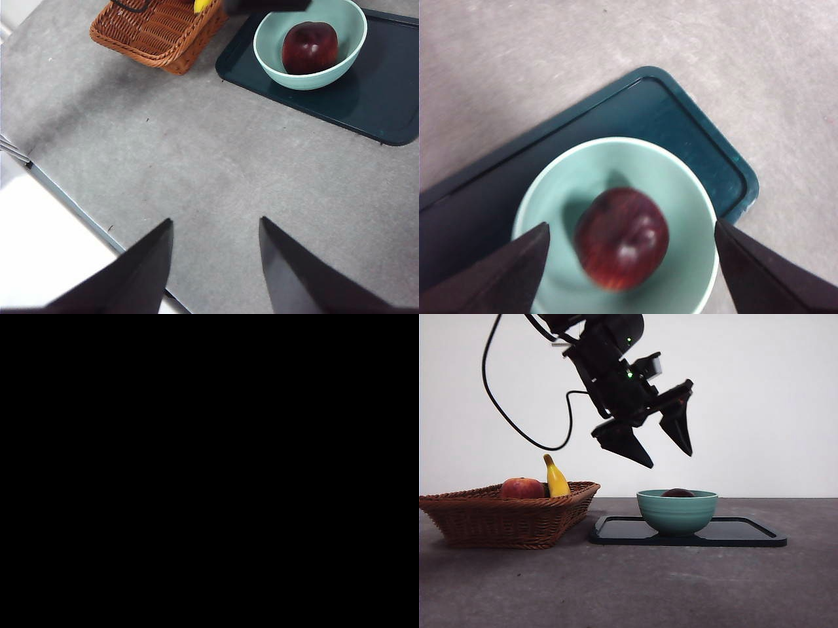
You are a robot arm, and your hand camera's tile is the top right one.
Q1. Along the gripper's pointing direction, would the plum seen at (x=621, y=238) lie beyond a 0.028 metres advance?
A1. yes

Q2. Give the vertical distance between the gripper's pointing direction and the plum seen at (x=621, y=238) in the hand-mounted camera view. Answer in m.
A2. 0.03 metres down

